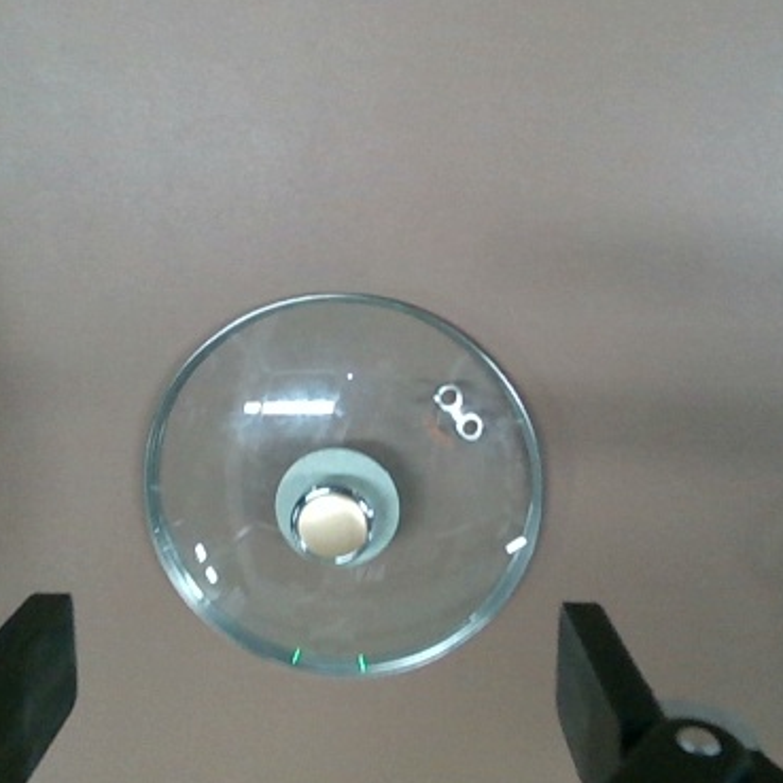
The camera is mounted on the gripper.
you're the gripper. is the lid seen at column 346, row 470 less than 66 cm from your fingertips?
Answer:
Yes.
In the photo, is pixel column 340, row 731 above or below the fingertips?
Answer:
Below.
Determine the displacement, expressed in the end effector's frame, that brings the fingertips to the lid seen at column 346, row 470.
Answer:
0.3 cm left, then 3.7 cm down, then 28.9 cm forward.
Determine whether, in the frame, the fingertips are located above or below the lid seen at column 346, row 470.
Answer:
Below.
